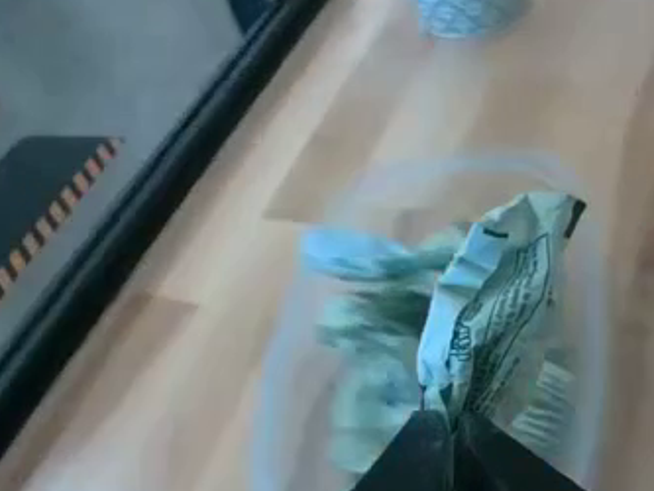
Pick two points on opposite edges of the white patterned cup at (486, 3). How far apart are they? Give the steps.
Actual size: about 6.0 cm
Endpoints: (417, 3), (527, 3)
Apparent size = 527 - 417 = 110 px
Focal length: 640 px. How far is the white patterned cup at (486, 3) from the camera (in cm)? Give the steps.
Depth = focal length * actual size / apparent size = 640 * 6.0 / 110 = 34.9 cm
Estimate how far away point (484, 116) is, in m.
0.311
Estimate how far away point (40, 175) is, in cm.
200.1
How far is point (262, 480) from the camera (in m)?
0.228
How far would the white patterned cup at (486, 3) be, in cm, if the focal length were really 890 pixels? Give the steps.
Depth = focal length * actual size / apparent size = 890 * 6.0 / 110 = 48.5 cm
